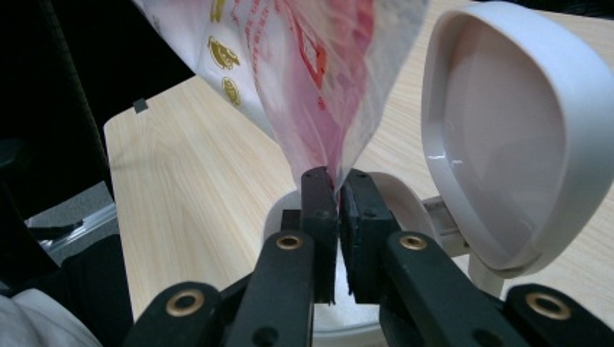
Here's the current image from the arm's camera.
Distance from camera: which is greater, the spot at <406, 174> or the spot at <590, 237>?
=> The spot at <406, 174>
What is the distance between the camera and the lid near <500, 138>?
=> Around 9.4 centimeters
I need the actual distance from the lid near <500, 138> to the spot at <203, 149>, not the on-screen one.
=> Around 35.0 centimeters
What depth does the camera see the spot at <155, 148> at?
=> Around 42.1 centimeters
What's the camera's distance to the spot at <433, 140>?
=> Around 13.8 centimeters
